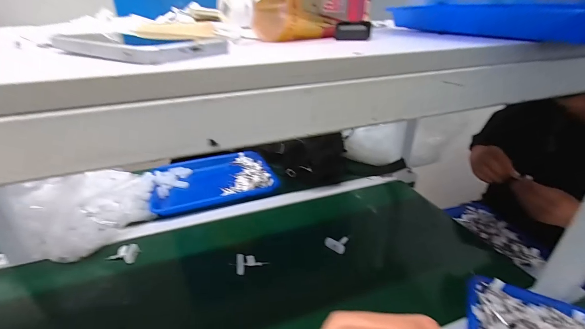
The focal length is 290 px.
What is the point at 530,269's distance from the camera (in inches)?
25.32

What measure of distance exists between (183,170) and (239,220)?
281 millimetres

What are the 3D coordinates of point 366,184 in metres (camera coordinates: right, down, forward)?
(0.203, 0.054, 0.811)

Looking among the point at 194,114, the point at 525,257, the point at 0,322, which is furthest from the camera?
the point at 0,322

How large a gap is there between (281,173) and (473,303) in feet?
1.572

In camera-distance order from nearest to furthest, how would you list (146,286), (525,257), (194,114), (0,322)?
(194,114), (525,257), (146,286), (0,322)

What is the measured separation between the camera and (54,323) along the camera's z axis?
64.7 centimetres

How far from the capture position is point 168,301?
77.8 cm

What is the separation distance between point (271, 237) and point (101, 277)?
1.352 feet

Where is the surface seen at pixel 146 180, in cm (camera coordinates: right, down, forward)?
(-38.3, 4.2, 77.4)

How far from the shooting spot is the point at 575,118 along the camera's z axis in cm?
56.5

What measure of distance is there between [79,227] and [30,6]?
1372mm

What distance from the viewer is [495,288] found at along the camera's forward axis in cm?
47.4

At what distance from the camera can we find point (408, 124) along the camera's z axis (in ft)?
2.453

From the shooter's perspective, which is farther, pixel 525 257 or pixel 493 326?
pixel 525 257

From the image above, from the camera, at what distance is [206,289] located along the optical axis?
25.21 inches

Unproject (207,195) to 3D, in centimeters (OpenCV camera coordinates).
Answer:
(-21.9, 8.1, 76.0)

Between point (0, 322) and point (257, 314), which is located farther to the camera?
point (0, 322)

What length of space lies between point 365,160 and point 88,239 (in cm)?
69.1

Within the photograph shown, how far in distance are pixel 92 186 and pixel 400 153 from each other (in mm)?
790

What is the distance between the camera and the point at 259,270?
0.683 meters

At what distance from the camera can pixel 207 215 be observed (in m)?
0.708
